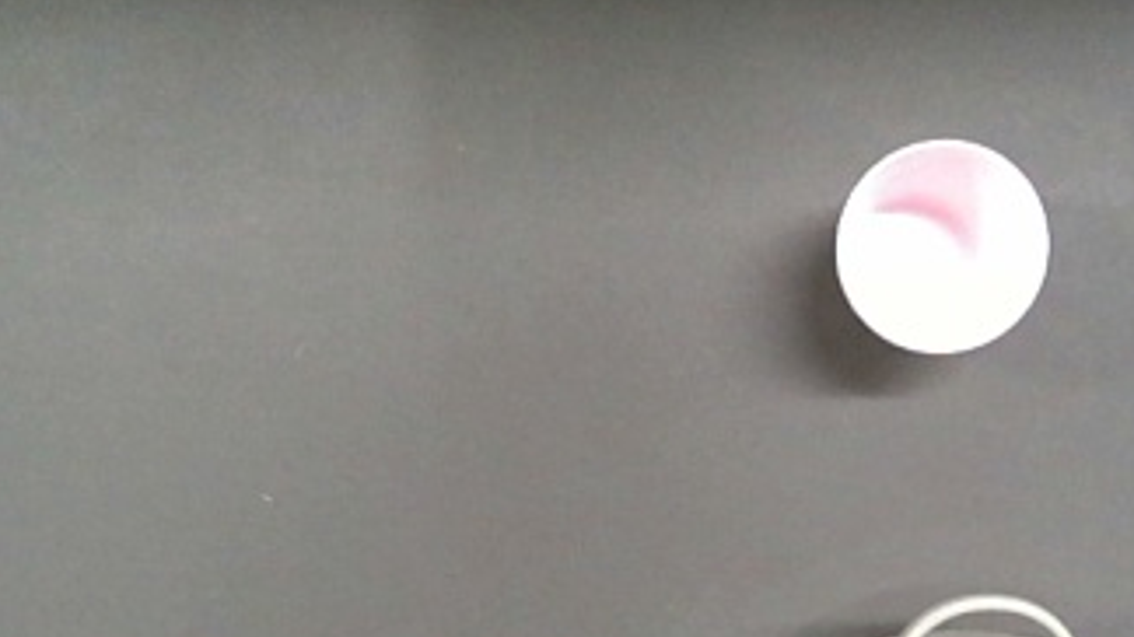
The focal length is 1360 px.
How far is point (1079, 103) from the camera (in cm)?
56.6
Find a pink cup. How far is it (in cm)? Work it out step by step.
Location: (946, 250)
Opposite edges: (941, 141), (941, 355)
Size in pixels = 355 − 141 = 214 px
Actual size ≈ 8.1 cm
Depth = focal length × actual size / size in pixels = 1360 × 8.1 / 214 = 51.5 cm
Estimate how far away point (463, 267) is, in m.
0.576
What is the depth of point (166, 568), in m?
0.593
